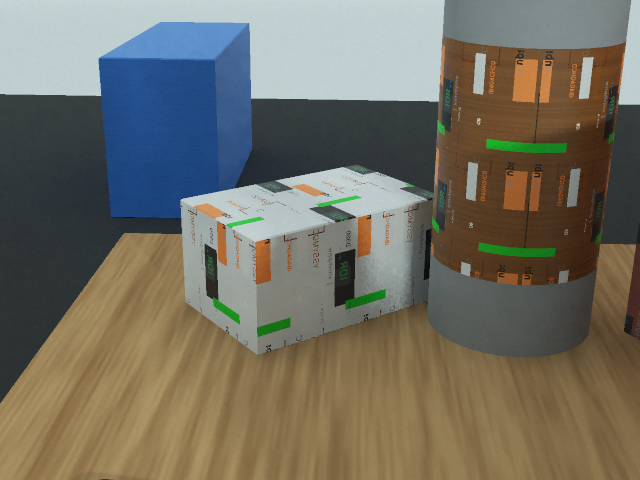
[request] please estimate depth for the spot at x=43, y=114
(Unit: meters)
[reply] 4.31 m
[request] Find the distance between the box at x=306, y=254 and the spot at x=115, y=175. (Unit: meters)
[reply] 2.50 m
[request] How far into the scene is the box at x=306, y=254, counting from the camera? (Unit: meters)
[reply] 0.45 m
